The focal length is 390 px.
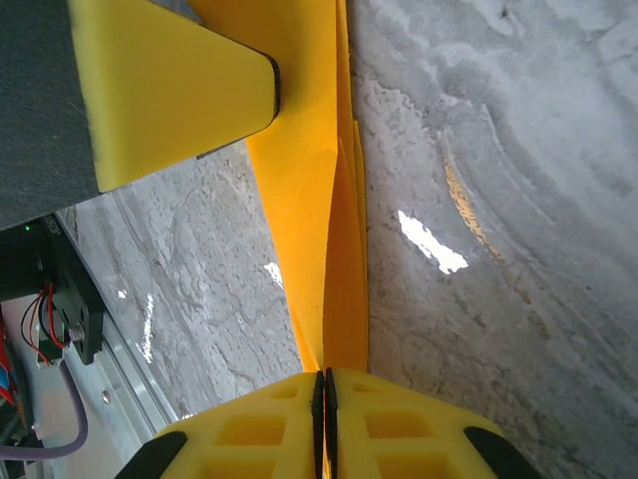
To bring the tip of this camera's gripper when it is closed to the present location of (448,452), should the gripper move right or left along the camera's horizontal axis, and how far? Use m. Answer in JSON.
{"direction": "right", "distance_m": 0.018}

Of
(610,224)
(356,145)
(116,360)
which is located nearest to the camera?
(610,224)

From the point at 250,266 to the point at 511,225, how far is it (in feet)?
0.277

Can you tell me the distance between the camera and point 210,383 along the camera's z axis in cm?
16.9

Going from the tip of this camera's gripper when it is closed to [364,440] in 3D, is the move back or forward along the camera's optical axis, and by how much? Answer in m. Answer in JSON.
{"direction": "back", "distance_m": 0.033}

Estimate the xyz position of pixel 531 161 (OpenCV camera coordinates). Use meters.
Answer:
(0.036, -0.014, 0.066)

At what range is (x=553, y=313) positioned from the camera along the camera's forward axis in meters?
0.069

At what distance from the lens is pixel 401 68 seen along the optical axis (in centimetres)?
8.0

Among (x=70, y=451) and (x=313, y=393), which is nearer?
(x=313, y=393)

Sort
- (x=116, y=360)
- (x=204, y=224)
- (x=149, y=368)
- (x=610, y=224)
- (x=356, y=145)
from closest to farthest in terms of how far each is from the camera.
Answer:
(x=610, y=224)
(x=356, y=145)
(x=204, y=224)
(x=149, y=368)
(x=116, y=360)

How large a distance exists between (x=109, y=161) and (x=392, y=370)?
0.255 feet

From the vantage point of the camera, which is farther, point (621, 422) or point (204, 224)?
point (204, 224)

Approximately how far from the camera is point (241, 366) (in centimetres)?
14.7

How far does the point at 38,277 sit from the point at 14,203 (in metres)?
0.278

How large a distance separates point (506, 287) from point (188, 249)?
123 mm

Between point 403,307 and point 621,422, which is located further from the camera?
point 403,307

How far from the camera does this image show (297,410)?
0.070 m

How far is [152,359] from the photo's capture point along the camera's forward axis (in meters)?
0.214

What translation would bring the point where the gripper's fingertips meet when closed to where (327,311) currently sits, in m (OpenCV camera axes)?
(0.001, -0.018, 0.002)

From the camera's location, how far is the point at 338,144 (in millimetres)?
89

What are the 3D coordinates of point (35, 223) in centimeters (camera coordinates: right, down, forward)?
(-22.0, -1.3, 29.8)

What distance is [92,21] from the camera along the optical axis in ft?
0.198

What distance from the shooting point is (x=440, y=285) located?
3.28 inches

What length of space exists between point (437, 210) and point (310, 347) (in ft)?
0.173

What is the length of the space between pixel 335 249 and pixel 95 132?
0.054 metres

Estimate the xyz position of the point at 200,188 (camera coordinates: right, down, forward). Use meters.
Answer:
(-0.044, -0.019, 0.143)

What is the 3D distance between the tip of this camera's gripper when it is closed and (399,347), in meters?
0.020
